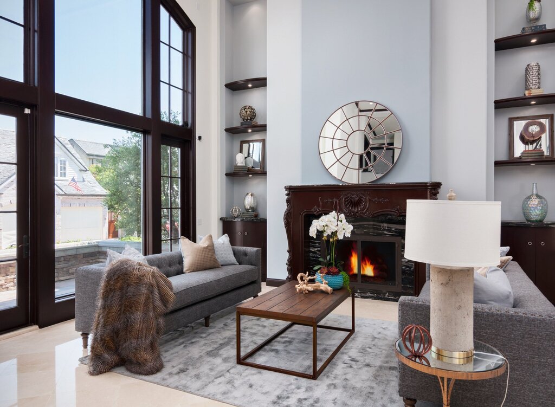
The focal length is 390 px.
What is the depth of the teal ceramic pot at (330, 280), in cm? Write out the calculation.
Opposite edges: (315, 280), (343, 282)
True size ≈ 25.4 cm
Apparent size = √((343 − 315)² + (282 − 280)²) = 28 px
Distance from the camera = focal length × true size ÷ apparent size = 390 × 25.4 ÷ 28 = 353.8 cm
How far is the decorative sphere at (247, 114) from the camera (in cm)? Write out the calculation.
Opposite edges: (239, 113), (256, 113)
True size ≈ 27.8 cm
Apparent size = 256 − 239 = 17 px
Distance from the camera = focal length × true size ÷ apparent size = 390 × 27.8 ÷ 17 = 637.8 cm
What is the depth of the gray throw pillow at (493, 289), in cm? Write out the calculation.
Opposite edges: (494, 266), (494, 306)
True size ≈ 21.8 cm
Apparent size = 306 − 266 = 40 px
Distance from the camera = focal length × true size ÷ apparent size = 390 × 21.8 ÷ 40 = 212.6 cm
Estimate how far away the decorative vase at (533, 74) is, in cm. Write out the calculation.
Opposite edges: (532, 62), (533, 89)
True size ≈ 31.3 cm
Apparent size = √((533 − 532)² + (89 − 62)²) = 27 px
Distance from the camera = focal length × true size ÷ apparent size = 390 × 31.3 ÷ 27 = 452.1 cm
